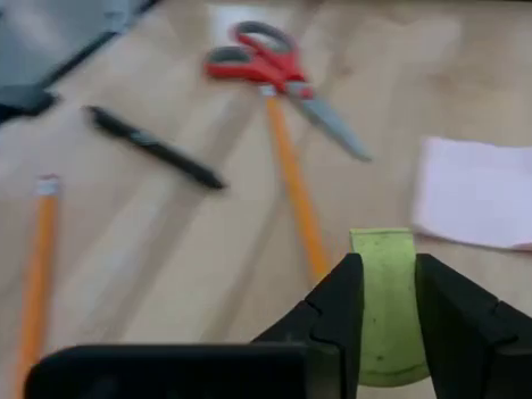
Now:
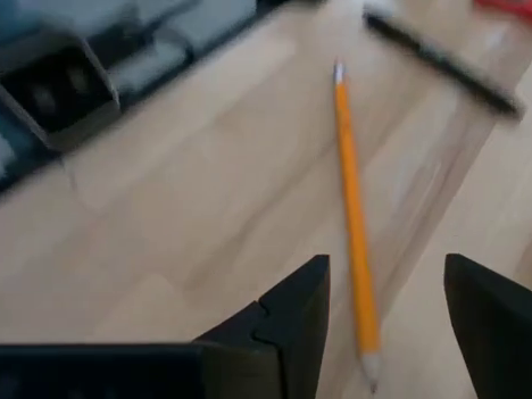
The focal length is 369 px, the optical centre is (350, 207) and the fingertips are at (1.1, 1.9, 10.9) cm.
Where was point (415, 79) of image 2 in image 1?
[135, 170]
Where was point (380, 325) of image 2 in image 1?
out of view
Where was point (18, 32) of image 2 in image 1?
out of view
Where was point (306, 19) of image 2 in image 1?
[30, 128]
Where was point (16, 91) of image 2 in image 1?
out of view
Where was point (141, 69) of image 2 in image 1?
out of view
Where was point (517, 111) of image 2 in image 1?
[224, 186]
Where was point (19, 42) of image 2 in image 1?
out of view
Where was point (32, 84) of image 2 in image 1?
out of view
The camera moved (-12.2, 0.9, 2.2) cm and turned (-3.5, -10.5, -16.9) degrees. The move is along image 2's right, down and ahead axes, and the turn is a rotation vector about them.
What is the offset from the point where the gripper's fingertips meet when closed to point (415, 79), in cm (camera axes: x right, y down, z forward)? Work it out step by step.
Same point in image 1: (135, 170)
Lens distortion: small
With the camera's turn undone = (135, 170) rotated by (3.5, 10.5, 16.9) degrees = (236, 104)
Parallax in x = 236 − 415 = -179 px
Pixels from centre = 236 − 350 = -114 px
Depth = (focal length × move right − pixels from centre × move ahead) ÷ parallax = (369 × (-12.2) − (-114) × 2.2) ÷ (-179) = (-4501.8 − (-250.8)) ÷ (-179) = -4251 ÷ (-179) = 23.7 cm
Right of the camera = (x − centre x) × depth ÷ focal length = (415 − 350) × 23.7 ÷ 369 = 4.2 cm
Down from the camera = (y − centre y) × depth ÷ focal length = (79 − 207) × 23.7 ÷ 369 = -8.2 cm
Offset = (right, down, depth) − fingertips = (4.2, -8.2, 23.7) − (1.1, 1.9, 10.9) = (3.1, -10.1, 12.8) cm
Would closing now pinch that exact spot? no
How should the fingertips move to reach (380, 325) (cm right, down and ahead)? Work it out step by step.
Same point in image 1: out of view, so can't triangulate
Estimated depth ≈ 14.1 cm
Right of the camera = (x − centre x) × depth ÷ focal length = (380 − 350) × 14.1 ÷ 369 = 1.1 cm
Down from the camera = (y − centre y) × depth ÷ focal length = (325 − 207) × 14.1 ÷ 369 = 4.5 cm
Offset = (right, down, depth) − fingertips = (1.1, 4.5, 14.1) − (1.1, 1.9, 10.9) = (0.0, 2.6, 3.2) cm
Would closing now pinch that exact spot? no
